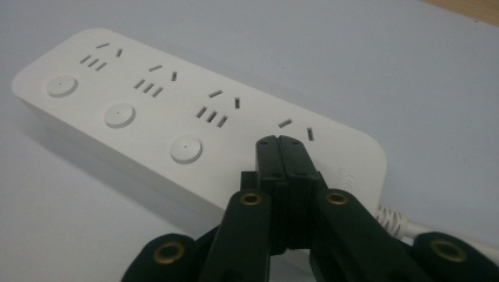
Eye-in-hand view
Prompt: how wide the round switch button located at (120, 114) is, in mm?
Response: 15 millimeters.

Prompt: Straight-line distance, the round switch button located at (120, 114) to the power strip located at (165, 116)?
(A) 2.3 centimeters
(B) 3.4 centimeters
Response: A

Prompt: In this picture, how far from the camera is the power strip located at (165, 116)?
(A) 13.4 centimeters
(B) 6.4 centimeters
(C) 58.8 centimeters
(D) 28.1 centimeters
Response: A

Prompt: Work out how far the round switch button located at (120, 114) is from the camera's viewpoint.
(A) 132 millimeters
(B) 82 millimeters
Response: A

